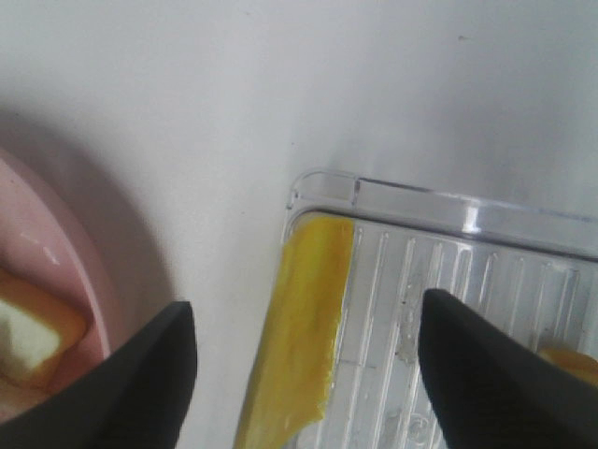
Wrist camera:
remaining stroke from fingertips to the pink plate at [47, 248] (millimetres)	74
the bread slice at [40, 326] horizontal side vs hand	left
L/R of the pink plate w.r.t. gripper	left
